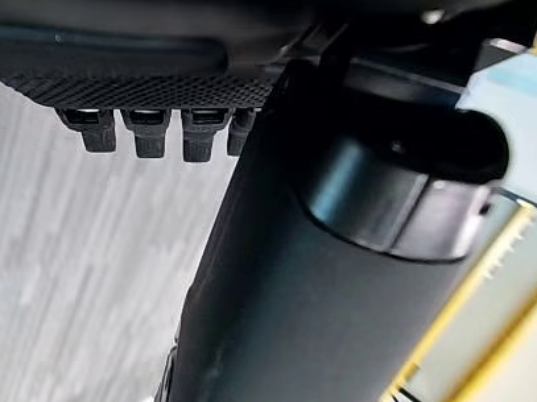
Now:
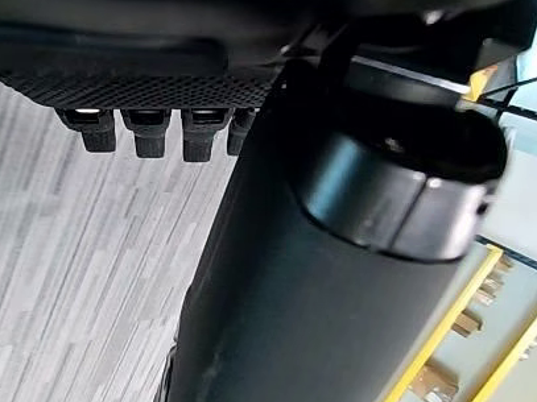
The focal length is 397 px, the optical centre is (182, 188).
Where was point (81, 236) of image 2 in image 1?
[99, 163]
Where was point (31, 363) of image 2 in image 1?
[57, 282]
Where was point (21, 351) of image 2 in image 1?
[49, 271]
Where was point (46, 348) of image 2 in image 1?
[70, 269]
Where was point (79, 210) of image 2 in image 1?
hidden
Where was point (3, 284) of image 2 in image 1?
[33, 206]
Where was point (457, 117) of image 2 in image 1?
on the gripper
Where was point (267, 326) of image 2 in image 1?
on the gripper
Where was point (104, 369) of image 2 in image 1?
[119, 292]
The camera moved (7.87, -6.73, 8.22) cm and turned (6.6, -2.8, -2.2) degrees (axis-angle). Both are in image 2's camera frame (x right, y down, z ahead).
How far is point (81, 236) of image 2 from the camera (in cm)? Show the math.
Same point in image 1: (99, 163)
Lens distortion: small
Without the rotation = (99, 163) rotated by (-6.6, 2.8, 2.2) degrees = (119, 206)
Disparity in x = 119 - 81 = 38 px
Pixels from centre = 119 - 182 = -63 px
Depth = (focal length * move right - pixels from centre * move ahead) / disparity = (397 * 7.87 - (-63) * 8.22) / 38 = (3124.39 - (-517.86)) / 38 = 3642.25 / 38 = 95.8 cm
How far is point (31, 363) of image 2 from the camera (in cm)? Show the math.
Same point in image 1: (57, 282)
Lens distortion: small
Without the rotation = (57, 282) rotated by (-6.6, 2.8, 2.2) degrees = (70, 325)
Disparity in x = 70 - 31 = 39 px
Pixels from centre = 70 - 182 = -112 px
Depth = (focal length * move right - pixels from centre * move ahead) / disparity = (397 * 7.87 - (-112) * 8.22) / 39 = (3124.39 - (-920.64)) / 39 = 4045.03 / 39 = 103.7 cm
